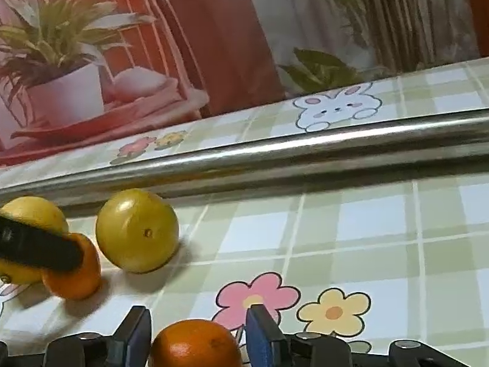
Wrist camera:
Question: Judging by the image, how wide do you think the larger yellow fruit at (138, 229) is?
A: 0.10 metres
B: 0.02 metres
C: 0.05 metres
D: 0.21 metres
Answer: C: 0.05 metres

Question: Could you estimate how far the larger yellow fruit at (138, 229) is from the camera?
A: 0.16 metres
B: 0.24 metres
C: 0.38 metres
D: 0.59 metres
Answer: B: 0.24 metres

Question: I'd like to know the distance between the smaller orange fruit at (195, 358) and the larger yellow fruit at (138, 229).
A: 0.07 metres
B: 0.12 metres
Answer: B: 0.12 metres

